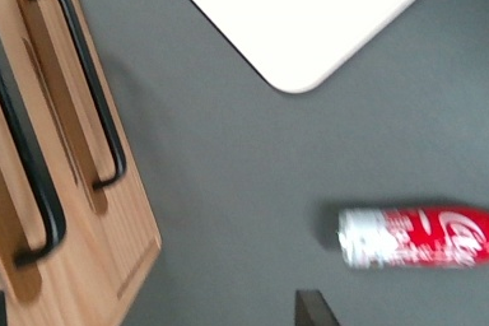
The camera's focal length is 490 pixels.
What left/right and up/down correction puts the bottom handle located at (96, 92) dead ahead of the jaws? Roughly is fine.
left: 6 cm, then up: 5 cm

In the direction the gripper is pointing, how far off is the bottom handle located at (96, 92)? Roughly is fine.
26 cm

